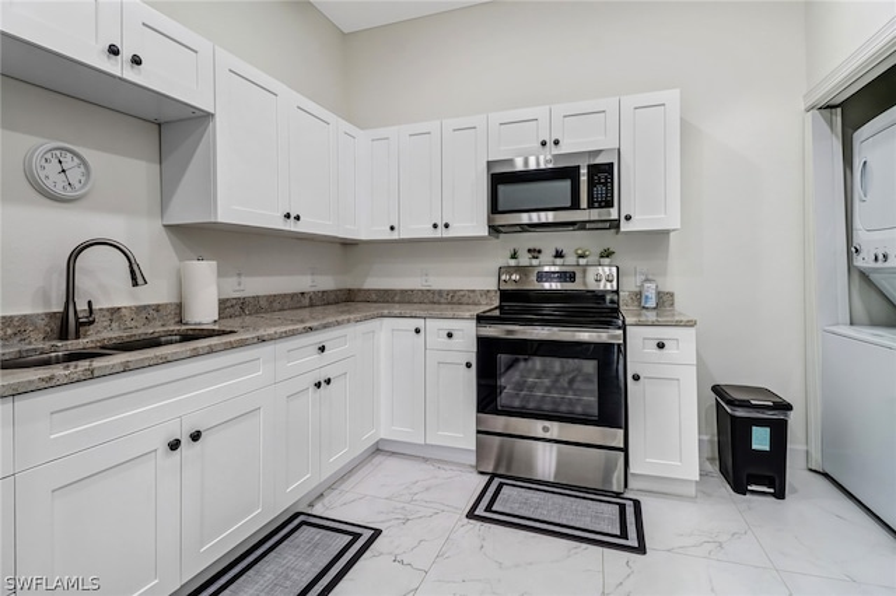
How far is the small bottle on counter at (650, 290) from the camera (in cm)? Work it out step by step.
Edge pixels: (649, 276), (649, 309)
Physical size: about 20.6 cm
Size in pixels = 309 - 276 = 33 px
Focal length: about 430 px
Depth = focal length * physical size / size in pixels = 430 * 20.6 / 33 = 268.4 cm
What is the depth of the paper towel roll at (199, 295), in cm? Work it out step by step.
Edge pixels: (198, 258), (200, 324)
Physical size: about 31.7 cm
Size in pixels = sqrt((200 - 198)^2 + (324 - 258)^2) = 66 px
Depth = focal length * physical size / size in pixels = 430 * 31.7 / 66 = 206.5 cm
